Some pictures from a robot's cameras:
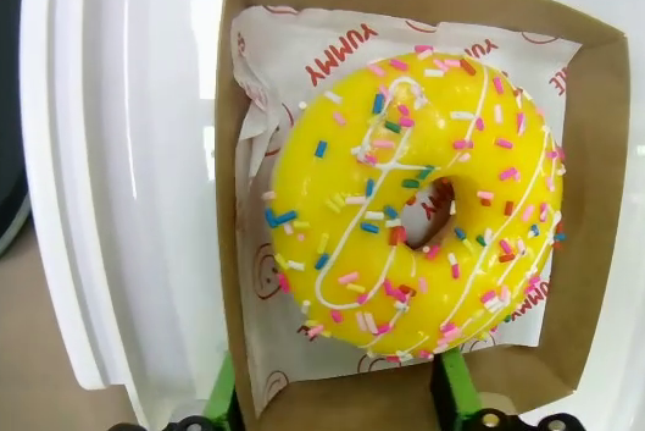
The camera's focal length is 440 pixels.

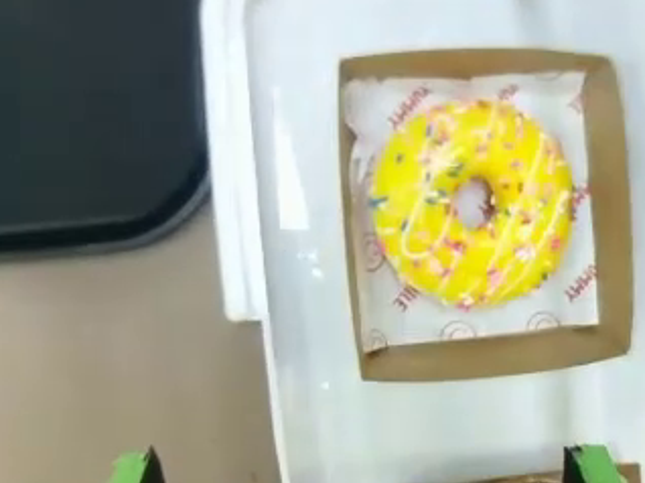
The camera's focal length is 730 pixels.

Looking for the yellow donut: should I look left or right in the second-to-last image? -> Right
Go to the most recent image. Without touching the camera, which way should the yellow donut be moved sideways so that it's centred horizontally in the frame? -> Left
